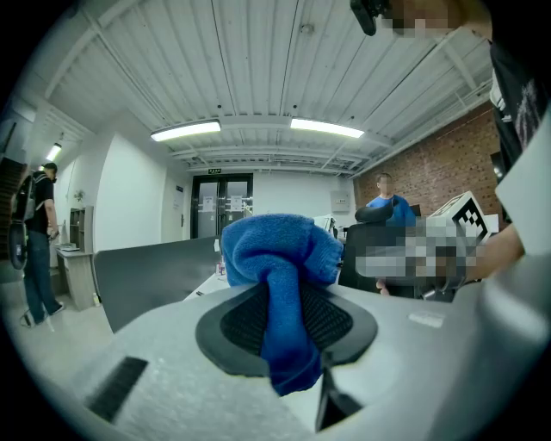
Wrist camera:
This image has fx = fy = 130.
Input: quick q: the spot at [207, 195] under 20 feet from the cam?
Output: yep
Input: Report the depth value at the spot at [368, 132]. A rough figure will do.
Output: about 7 feet
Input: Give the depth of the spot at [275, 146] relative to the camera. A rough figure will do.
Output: about 9 feet
